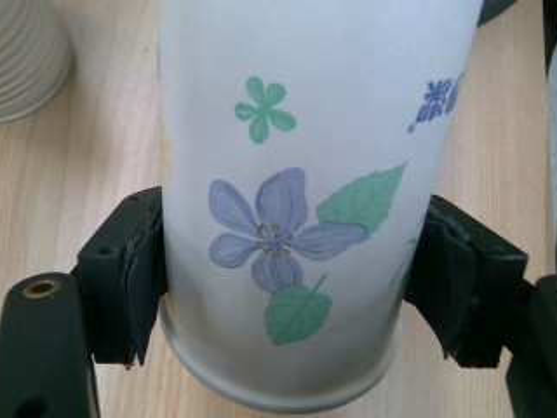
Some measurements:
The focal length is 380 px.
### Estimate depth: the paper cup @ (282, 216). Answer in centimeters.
6.4 cm

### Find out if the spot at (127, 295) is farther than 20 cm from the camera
no

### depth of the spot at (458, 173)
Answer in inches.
8.0 in

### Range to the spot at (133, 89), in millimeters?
179 mm

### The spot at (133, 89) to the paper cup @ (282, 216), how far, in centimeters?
14.9 cm

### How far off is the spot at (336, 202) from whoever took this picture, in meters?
0.063 m

